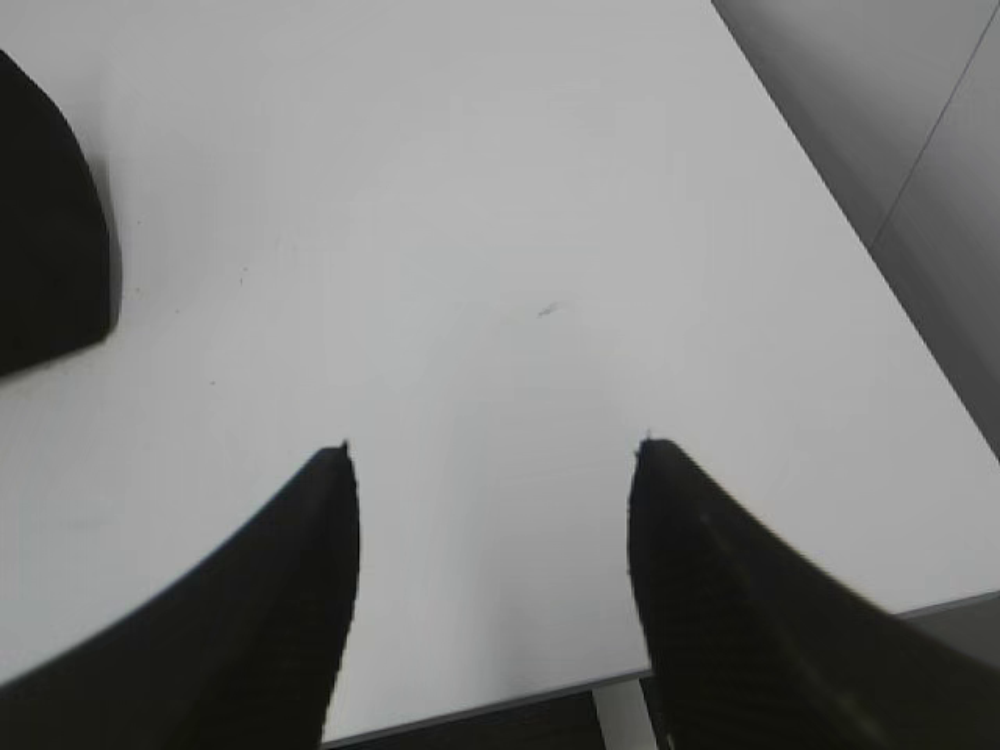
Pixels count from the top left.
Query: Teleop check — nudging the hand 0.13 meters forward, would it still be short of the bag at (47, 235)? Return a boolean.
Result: true
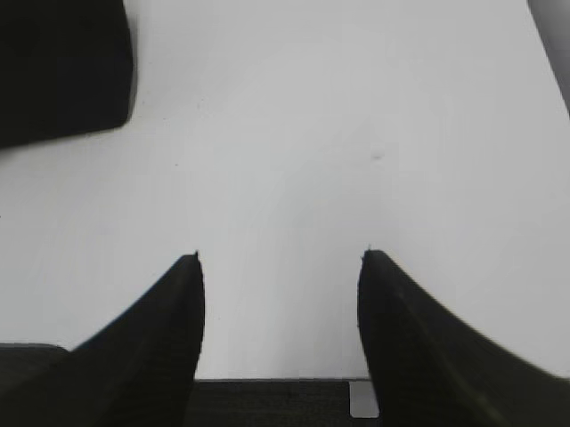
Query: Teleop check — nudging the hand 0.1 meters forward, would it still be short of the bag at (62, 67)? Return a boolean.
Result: true
